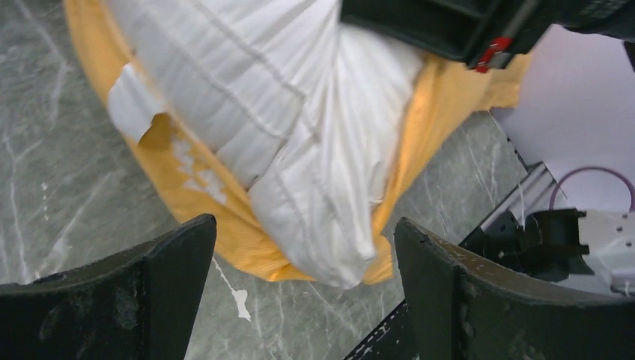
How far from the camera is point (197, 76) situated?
0.193m

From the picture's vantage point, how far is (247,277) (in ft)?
1.185

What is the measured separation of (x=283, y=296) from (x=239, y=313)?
0.169 feet

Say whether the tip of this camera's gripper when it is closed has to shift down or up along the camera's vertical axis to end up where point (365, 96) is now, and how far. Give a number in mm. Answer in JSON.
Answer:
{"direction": "up", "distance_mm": 66}

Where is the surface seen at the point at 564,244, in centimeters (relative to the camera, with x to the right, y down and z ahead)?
(30.4, 7.7, 39.2)

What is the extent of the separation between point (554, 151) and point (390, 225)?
0.438 meters

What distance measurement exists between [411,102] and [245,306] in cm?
27.5

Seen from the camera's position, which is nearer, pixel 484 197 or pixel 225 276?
pixel 225 276

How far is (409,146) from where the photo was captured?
0.666 ft

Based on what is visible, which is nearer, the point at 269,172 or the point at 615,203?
the point at 269,172

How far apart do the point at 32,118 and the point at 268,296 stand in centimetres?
30.3

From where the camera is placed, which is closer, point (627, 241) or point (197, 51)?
point (197, 51)

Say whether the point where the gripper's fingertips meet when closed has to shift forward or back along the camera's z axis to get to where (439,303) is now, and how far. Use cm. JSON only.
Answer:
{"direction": "back", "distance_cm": 5.5}

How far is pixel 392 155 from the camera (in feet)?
0.652

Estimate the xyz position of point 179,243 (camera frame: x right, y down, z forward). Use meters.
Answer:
(-0.047, 0.021, 0.111)

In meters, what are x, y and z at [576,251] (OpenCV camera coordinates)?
(0.309, 0.083, 0.380)

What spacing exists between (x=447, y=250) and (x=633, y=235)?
403 millimetres

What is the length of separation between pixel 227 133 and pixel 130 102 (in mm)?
82

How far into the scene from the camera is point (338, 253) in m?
0.185

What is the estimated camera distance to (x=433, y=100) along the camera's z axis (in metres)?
0.204

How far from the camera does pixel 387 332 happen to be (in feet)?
1.349

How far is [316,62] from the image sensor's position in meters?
0.174

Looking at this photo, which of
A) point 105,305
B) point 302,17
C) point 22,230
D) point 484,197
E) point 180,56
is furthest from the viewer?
point 484,197

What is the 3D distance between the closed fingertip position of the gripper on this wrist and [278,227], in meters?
0.051

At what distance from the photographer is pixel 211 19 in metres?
0.175

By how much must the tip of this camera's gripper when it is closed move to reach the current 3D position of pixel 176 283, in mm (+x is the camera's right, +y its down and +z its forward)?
(-41, 17, -41)

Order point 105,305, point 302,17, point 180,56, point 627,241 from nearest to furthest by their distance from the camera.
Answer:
1. point 105,305
2. point 302,17
3. point 180,56
4. point 627,241
